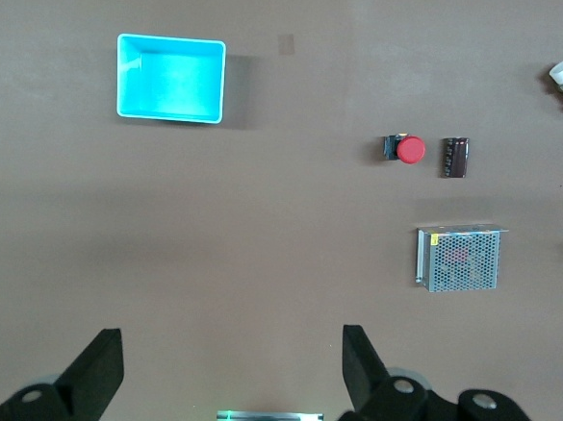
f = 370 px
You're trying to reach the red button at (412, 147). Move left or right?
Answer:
Right.
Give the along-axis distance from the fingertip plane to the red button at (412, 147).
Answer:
Roughly 358 mm.
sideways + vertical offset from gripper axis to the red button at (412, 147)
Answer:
222 mm to the right, then 96 mm up.
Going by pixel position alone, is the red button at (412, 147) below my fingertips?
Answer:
No.
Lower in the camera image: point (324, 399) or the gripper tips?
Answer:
Point (324, 399).
